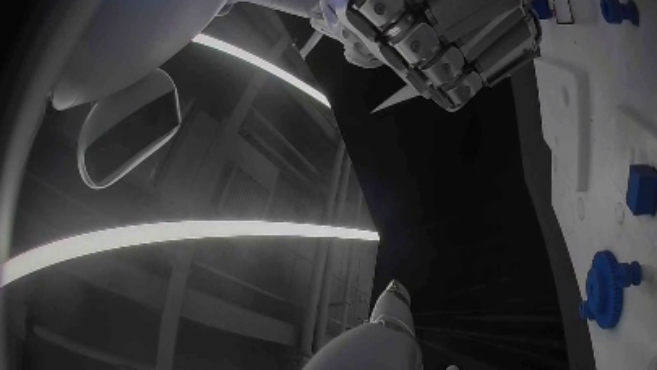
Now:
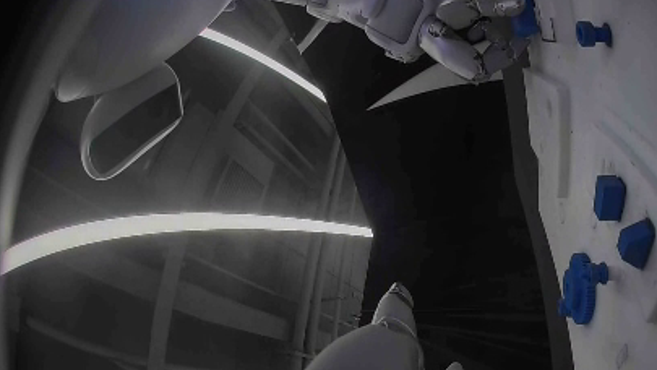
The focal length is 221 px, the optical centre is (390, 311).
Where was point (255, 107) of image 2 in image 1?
[259, 114]
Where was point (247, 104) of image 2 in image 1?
[251, 111]
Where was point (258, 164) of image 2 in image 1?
[263, 171]
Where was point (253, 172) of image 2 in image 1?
[259, 179]
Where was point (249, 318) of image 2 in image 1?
[256, 325]
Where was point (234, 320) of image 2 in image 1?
[241, 326]
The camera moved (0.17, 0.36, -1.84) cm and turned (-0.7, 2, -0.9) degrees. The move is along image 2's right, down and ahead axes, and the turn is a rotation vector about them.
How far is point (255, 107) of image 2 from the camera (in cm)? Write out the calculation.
Same point in image 1: (259, 114)
Lens distortion: too large to triangulate
Depth ≈ 184.9 cm
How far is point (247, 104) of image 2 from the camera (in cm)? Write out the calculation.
Same point in image 1: (251, 111)
Lens distortion: too large to triangulate
Depth ≈ 175.7 cm
